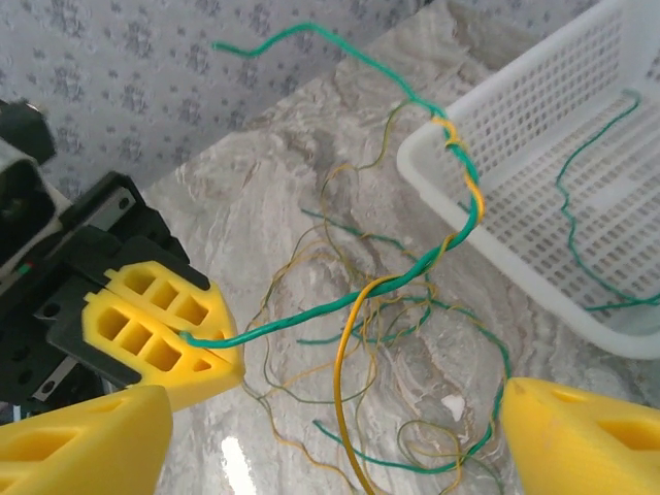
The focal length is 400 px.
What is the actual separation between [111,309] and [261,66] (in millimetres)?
622

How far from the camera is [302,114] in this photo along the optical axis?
0.624 m

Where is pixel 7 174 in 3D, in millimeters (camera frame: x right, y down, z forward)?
(-99, -22, 122)

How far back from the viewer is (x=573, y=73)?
42.9 cm

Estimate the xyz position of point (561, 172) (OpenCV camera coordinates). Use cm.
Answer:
(24.5, -8.0, 42.5)

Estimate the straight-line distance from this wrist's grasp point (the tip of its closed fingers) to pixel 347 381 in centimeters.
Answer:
31.0

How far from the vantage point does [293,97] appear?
655mm

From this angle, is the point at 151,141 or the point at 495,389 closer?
the point at 495,389

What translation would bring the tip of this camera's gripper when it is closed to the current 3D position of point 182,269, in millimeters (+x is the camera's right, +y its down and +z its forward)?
(-64, -26, 75)

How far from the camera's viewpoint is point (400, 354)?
15.24 inches

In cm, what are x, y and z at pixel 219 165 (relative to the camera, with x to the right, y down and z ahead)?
(-17.3, -12.7, 61.9)

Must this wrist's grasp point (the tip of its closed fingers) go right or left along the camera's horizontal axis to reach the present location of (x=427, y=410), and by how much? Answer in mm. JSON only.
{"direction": "right", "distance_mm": 84}

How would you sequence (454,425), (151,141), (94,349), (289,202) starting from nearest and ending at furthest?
(94,349)
(454,425)
(289,202)
(151,141)

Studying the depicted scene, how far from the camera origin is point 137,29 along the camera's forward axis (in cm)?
55.4

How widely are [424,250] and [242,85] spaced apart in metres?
0.449

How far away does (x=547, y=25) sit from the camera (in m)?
0.562

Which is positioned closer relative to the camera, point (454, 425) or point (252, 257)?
point (454, 425)

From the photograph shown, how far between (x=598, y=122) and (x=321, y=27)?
0.461m

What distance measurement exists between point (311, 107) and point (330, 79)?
0.066 meters

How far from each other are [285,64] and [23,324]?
0.648 metres

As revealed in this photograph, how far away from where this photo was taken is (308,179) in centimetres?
54.5

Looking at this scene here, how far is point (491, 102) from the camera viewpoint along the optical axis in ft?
1.308

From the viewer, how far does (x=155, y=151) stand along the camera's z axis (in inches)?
26.77

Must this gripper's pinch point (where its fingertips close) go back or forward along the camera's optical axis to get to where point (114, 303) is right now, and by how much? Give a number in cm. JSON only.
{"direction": "forward", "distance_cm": 6.1}

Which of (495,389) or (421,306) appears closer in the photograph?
(495,389)

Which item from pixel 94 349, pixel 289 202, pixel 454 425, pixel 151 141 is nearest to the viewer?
pixel 94 349

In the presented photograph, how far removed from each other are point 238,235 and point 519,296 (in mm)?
341
